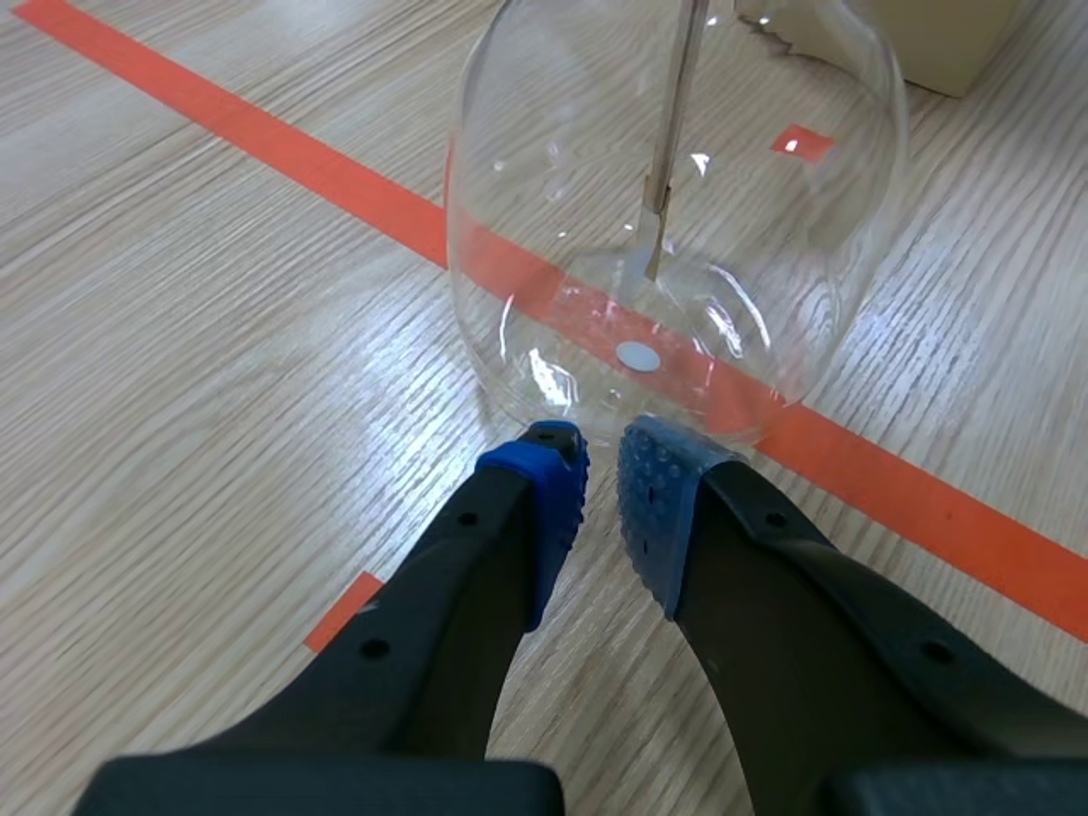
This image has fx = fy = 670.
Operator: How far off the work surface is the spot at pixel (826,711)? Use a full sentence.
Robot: Relative to the work surface, the height of the spot at pixel (826,711) is 67 mm.
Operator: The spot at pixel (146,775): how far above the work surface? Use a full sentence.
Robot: Relative to the work surface, the height of the spot at pixel (146,775) is 98 mm.
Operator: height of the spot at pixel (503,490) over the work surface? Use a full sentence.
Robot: Relative to the work surface, the height of the spot at pixel (503,490) is 61 mm.
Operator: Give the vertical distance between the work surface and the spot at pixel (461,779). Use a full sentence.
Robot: Measured up from the work surface, the spot at pixel (461,779) is at 98 mm.
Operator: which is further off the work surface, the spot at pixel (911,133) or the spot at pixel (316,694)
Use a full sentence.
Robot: The one that's higher is the spot at pixel (316,694).
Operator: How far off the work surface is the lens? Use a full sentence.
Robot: The lens's height over the work surface is 148 mm.
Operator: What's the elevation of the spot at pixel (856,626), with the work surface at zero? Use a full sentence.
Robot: Relative to the work surface, the height of the spot at pixel (856,626) is 78 mm.
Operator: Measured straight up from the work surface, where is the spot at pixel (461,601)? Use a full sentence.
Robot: Measured up from the work surface, the spot at pixel (461,601) is at 75 mm.
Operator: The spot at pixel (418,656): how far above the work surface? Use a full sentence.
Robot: Relative to the work surface, the height of the spot at pixel (418,656) is 81 mm.
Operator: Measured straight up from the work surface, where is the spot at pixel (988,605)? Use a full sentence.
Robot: The spot at pixel (988,605) is 0 mm above the work surface.
